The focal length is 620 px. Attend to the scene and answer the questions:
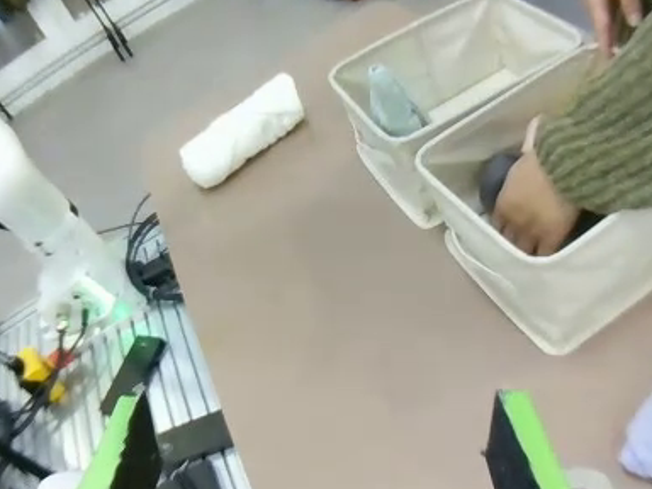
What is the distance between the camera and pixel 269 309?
0.757 meters

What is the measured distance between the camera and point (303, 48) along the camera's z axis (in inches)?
46.33

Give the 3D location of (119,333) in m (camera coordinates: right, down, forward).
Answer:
(-0.362, 0.157, 1.035)

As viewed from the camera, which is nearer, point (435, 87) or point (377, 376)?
point (377, 376)

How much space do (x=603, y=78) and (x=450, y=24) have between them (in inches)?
17.16

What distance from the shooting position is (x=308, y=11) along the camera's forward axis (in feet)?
11.089

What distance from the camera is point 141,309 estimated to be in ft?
3.463

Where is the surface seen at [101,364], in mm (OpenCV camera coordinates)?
(-390, 209, 1010)

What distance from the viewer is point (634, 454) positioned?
1.495 ft

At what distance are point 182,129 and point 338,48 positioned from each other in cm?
33.5

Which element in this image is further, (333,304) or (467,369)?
(333,304)

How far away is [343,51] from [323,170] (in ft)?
1.089

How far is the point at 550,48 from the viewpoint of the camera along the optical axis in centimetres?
74.4

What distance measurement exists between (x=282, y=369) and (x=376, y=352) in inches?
4.36

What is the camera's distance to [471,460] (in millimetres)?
538

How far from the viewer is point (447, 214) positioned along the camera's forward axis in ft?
2.034

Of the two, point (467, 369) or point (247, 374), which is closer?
point (467, 369)

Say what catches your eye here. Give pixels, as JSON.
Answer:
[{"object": "dark grey roll", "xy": [500, 179]}]
